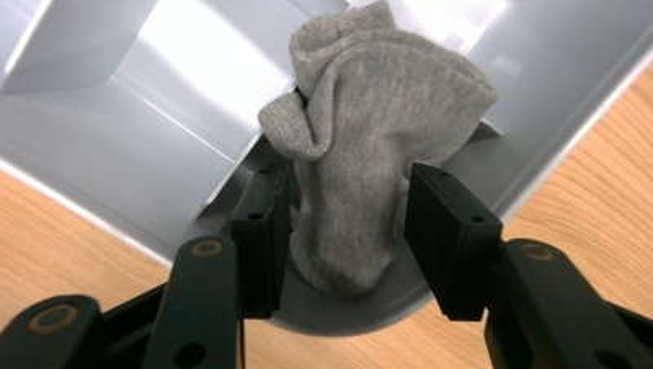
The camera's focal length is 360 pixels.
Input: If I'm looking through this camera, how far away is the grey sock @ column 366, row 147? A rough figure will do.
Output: The camera sees the grey sock @ column 366, row 147 at a depth of 10 centimetres.
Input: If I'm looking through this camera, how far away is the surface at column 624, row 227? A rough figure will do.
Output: The camera sees the surface at column 624, row 227 at a depth of 19 centimetres.
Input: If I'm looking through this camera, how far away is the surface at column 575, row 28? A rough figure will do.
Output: The camera sees the surface at column 575, row 28 at a depth of 11 centimetres.
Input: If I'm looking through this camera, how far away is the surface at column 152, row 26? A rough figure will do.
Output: The camera sees the surface at column 152, row 26 at a depth of 14 centimetres.
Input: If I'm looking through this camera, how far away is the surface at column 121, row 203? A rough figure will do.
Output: The camera sees the surface at column 121, row 203 at a depth of 9 centimetres.
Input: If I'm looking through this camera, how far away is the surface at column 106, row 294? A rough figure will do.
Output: The camera sees the surface at column 106, row 294 at a depth of 17 centimetres.
